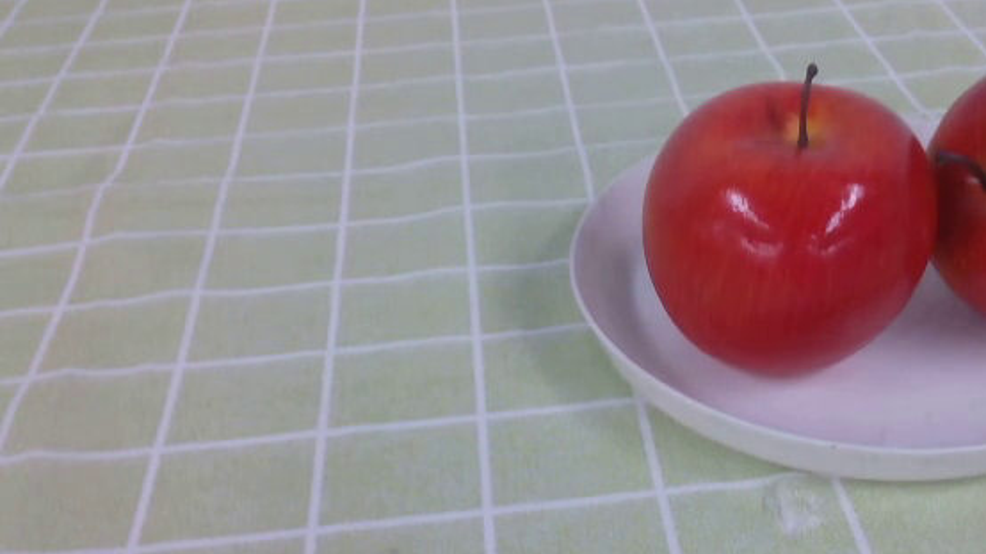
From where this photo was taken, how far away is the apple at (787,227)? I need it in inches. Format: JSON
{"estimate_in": 10.9}
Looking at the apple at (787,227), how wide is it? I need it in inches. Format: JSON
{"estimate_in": 3.1}
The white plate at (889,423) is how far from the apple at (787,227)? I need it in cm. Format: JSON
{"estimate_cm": 6.8}
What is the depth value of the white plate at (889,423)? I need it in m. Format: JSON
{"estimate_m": 0.305}
